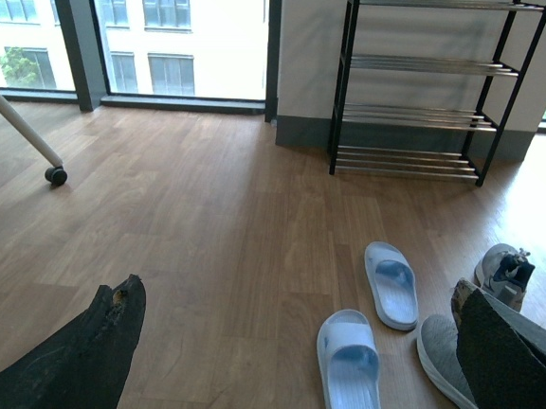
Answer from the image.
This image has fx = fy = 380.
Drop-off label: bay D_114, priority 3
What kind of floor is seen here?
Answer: It is a brown floor with a wood-plank look.
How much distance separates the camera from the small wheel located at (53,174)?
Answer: 114.1 cm
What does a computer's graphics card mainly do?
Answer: It processes and produces the images shown on the screen.
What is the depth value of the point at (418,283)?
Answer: 83.1 cm
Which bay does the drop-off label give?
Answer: Bay D_114
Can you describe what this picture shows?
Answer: Pale blue slides and some grey shoes lie on a wood-look floor, with an empty metal rack against the wall, large windows behind, and dark gripper fingers at the lower edges.
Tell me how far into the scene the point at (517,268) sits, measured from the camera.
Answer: 74.6 cm
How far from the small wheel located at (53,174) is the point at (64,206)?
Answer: 15.9 cm
